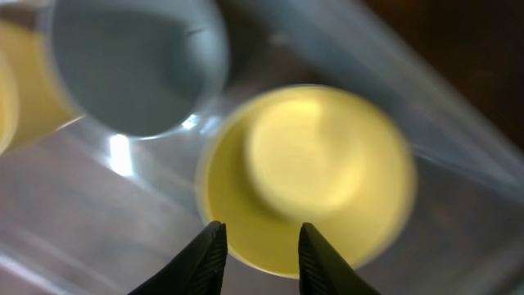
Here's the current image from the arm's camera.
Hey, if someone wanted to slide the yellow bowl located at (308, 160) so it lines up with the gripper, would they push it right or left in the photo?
Left
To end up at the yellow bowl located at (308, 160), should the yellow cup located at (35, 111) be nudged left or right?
Right
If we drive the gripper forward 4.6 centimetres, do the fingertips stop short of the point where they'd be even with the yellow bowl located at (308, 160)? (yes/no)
Yes
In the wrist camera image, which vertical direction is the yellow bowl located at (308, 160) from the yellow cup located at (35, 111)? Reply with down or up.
Down
